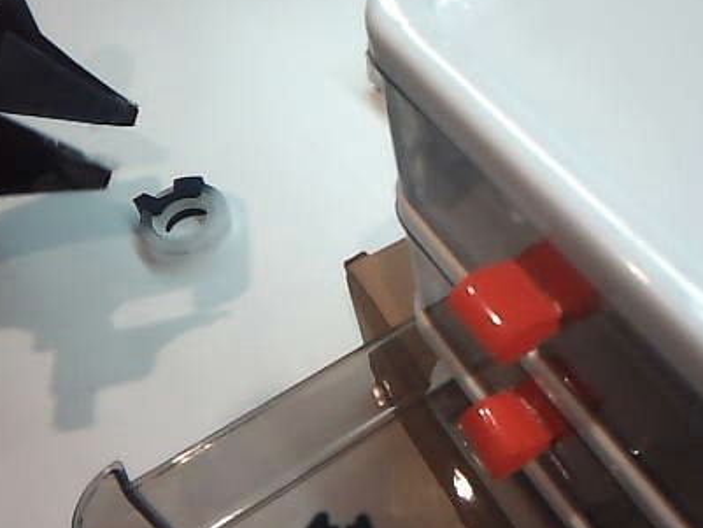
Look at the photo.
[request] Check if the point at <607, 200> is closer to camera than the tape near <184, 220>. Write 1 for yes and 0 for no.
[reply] 1
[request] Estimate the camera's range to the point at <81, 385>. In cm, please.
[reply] 40.8 centimetres
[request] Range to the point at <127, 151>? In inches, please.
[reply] 20.1 inches
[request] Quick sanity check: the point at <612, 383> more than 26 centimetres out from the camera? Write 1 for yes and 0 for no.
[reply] 0
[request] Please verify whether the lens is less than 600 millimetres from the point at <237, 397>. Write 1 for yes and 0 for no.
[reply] 1
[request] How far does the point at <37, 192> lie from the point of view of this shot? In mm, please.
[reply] 364 millimetres
